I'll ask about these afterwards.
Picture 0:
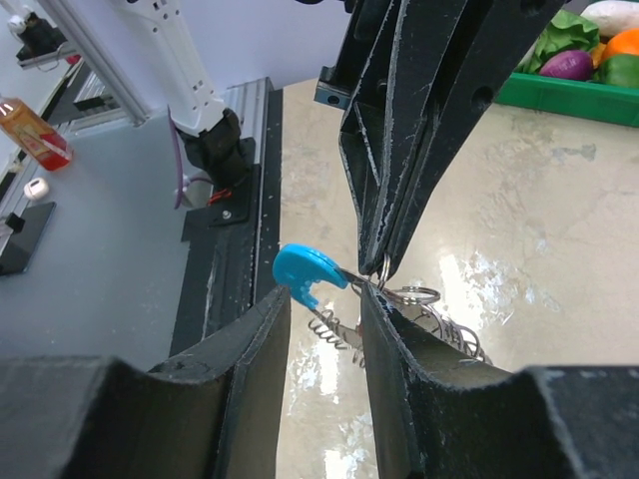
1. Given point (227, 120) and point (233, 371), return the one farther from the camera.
point (227, 120)
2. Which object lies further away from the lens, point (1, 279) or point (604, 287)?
point (1, 279)
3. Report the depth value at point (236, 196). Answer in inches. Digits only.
26.0
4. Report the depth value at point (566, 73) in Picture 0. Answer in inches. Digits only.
21.8
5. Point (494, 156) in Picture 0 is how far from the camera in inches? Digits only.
22.9
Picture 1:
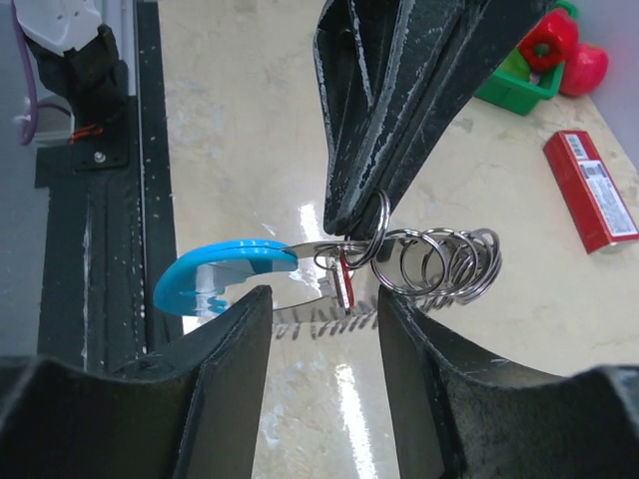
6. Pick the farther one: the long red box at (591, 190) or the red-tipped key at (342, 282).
long red box
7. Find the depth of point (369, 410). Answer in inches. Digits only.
17.0
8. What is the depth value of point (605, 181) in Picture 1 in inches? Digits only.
21.5
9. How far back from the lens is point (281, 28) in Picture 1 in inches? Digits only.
26.7
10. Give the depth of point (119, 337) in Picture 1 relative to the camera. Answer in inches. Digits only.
17.2
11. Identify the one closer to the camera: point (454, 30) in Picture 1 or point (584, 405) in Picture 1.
point (584, 405) in Picture 1
